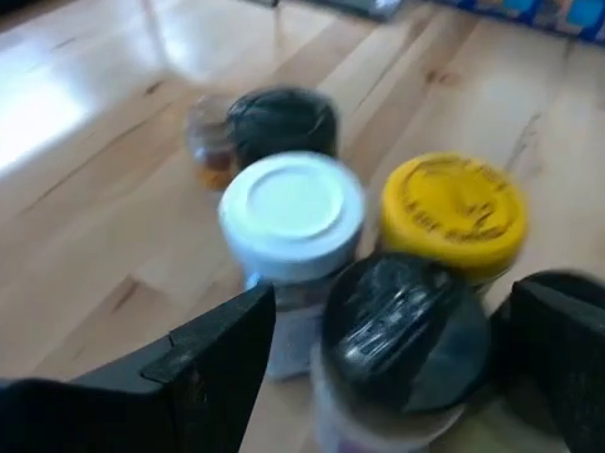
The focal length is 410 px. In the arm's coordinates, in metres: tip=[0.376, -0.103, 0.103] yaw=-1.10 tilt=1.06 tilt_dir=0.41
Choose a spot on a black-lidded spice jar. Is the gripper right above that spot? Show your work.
Black-lidded spice jar: at (401, 330)
Going straight down, the gripper lands at: (386, 306)
Gap right in the image ≈ 0.004 m
Gap up in the image ≈ -0.008 m
Image right, in the arm's axes = (cos(yaw), sin(yaw)) = (cos(-1.10), sin(-1.10)) = (0.454, -0.891)
Image up, in the arm's axes = (-sin(yaw), cos(yaw)) = (0.891, 0.454)
Move = gap right * image right + gap up * image up = 0.004 * (0.454, -0.891) + (-0.008) * (0.891, 0.454) = (-0.005, -0.007) m
New position = tip + move = (0.376, -0.103) + (-0.005, -0.007) = (0.371, -0.110) m
Length of the move = sqrt((-0.005)^2 + (-0.007)^2) = 0.009 m
Lined up (within 0.02 m)? 0.009 < 0.02, so yes
